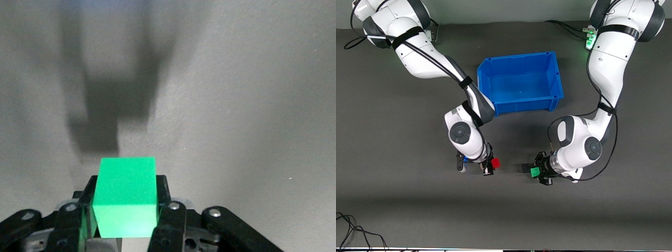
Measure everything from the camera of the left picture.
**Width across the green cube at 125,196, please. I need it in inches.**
1.3 inches

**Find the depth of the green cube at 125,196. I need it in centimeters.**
12.7 centimeters

